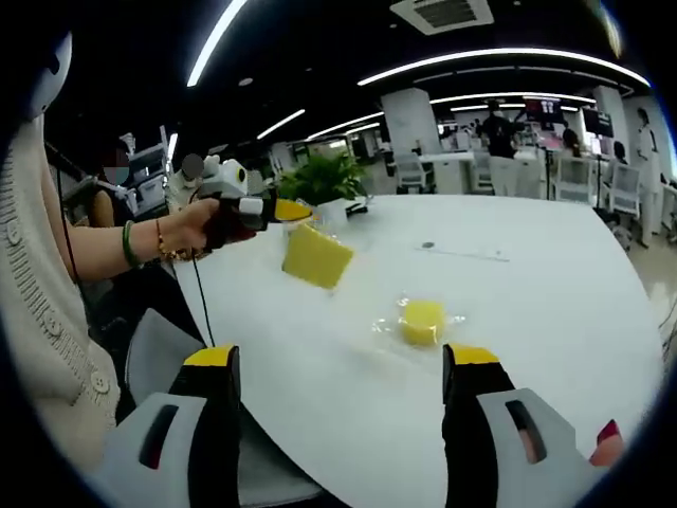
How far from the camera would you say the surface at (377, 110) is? 5.05 m
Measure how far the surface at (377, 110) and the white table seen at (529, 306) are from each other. 6.12 m
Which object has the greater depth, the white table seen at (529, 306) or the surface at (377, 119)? The surface at (377, 119)
